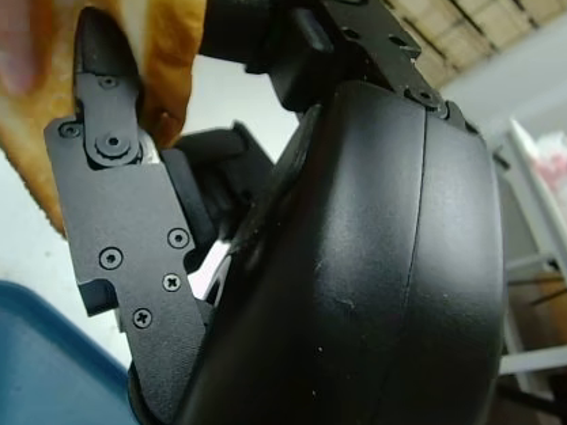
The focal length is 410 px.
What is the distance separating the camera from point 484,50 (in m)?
3.048

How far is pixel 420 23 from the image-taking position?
9.501 ft

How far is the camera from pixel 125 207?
0.230 ft

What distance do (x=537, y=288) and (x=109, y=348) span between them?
11.022 ft

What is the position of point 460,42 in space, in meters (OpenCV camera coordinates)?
(1.217, -1.189, 2.999)

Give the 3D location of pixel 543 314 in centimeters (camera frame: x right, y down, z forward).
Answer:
(162.8, 63.6, 297.5)

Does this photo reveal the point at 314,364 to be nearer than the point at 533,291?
Yes

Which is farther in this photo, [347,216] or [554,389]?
[554,389]

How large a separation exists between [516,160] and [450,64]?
1.963 metres

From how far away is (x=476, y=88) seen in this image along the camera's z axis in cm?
335.3

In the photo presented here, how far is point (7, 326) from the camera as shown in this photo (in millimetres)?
178

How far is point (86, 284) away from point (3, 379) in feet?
0.507

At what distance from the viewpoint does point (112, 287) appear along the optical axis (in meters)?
0.066

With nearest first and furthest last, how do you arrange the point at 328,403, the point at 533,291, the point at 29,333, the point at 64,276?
the point at 328,403, the point at 29,333, the point at 64,276, the point at 533,291

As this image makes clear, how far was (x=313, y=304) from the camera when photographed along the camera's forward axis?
2.26 inches

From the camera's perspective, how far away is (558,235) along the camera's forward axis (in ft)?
4.251

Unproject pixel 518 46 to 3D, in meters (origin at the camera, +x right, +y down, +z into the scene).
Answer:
(1.624, -1.166, 3.067)

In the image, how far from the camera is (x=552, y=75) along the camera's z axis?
3.217m

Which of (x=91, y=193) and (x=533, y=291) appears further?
(x=533, y=291)

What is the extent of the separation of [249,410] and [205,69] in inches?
14.74

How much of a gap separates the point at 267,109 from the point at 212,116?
9.0 centimetres

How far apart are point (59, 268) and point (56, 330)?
1.38 inches

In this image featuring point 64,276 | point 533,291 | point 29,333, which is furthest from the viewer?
point 533,291
